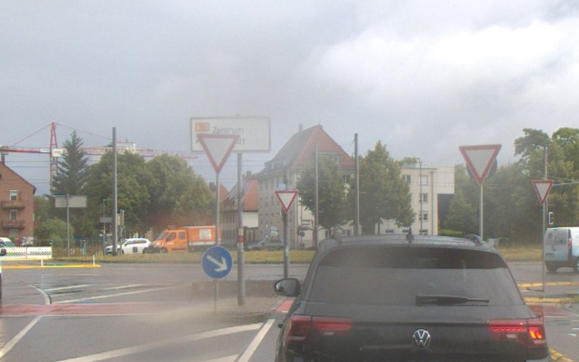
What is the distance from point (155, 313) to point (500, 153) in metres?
8.52

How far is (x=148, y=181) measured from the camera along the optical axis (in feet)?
59.3

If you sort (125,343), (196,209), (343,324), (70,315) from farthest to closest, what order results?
(70,315) > (196,209) > (125,343) > (343,324)

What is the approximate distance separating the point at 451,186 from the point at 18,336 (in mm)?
8162

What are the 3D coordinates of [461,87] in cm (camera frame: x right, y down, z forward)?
(321, -167, 1805)

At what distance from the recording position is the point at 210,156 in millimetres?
18315

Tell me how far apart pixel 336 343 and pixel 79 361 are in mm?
7845

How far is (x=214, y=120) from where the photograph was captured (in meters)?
22.4

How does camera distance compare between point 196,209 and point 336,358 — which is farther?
point 196,209

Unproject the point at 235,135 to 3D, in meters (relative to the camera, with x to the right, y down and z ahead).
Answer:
(-1.24, -0.98, 22.41)

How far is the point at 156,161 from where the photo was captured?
22.3m

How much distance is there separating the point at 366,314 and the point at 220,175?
1284cm

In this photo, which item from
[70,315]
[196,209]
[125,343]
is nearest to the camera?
[125,343]

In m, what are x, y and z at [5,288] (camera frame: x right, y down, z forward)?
(-8.51, 3.09, 29.62)

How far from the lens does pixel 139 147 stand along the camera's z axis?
1815cm

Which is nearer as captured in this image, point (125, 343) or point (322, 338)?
point (322, 338)

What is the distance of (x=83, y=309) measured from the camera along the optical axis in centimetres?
2321

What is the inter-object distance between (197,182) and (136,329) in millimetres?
2782

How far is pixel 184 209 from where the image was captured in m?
18.1

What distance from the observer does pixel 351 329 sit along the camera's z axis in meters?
5.61

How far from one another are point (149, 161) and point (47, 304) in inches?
232

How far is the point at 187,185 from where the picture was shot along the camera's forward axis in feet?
73.3
